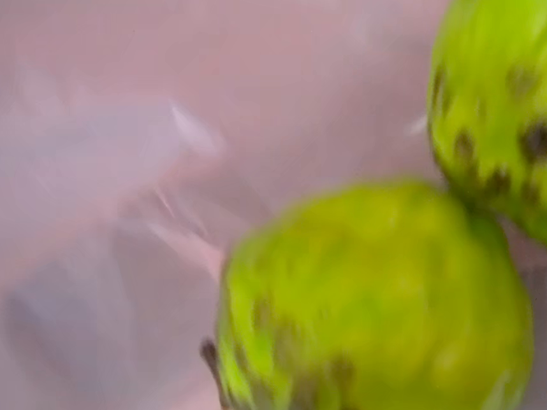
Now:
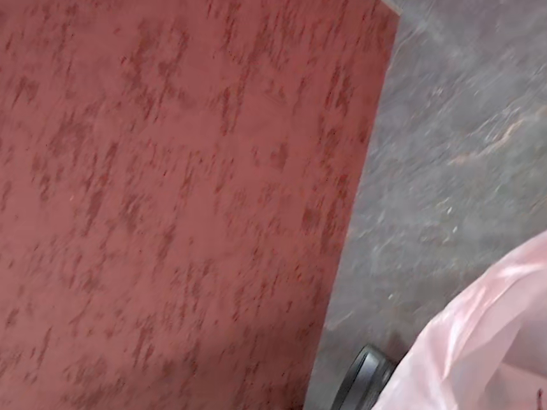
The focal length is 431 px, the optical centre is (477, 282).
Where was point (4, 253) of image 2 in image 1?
out of view
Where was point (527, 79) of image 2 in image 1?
out of view
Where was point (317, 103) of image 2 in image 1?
out of view
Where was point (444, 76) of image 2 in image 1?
out of view
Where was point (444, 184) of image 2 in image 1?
out of view
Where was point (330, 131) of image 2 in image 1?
out of view
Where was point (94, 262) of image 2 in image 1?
out of view
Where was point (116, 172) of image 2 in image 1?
out of view
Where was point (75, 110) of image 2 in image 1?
out of view
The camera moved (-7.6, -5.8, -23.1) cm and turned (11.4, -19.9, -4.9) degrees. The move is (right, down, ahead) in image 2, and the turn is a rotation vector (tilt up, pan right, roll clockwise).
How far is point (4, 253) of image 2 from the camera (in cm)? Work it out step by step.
Same point in image 1: out of view, so can't triangulate
Depth ≈ 48.0 cm
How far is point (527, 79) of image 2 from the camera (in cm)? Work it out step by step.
Same point in image 1: out of view, so can't triangulate
Depth ≈ 51.2 cm
